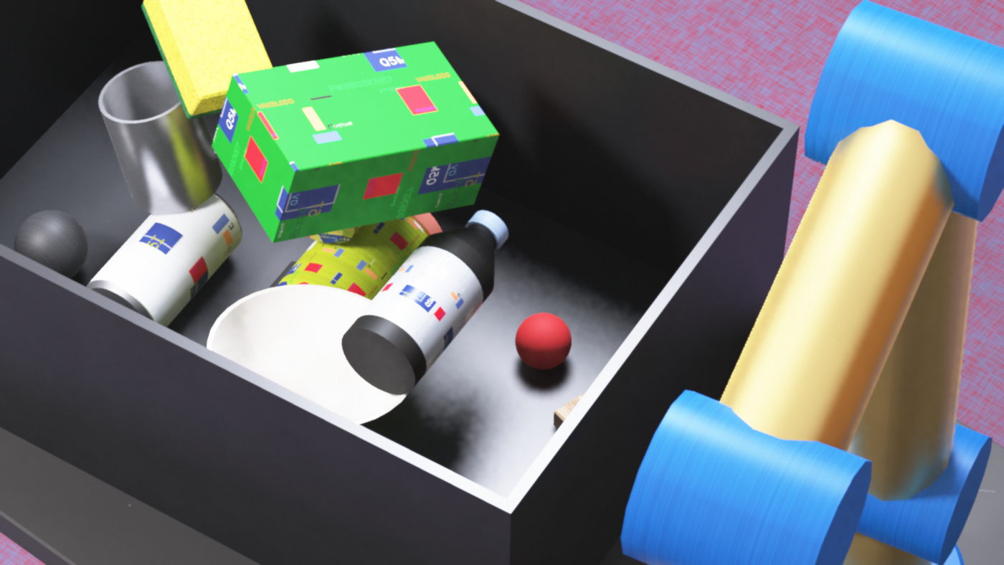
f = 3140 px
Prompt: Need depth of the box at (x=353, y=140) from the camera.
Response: 2.20 m

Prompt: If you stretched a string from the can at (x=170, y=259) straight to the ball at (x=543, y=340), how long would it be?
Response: 0.29 m

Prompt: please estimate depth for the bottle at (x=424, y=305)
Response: 2.23 m

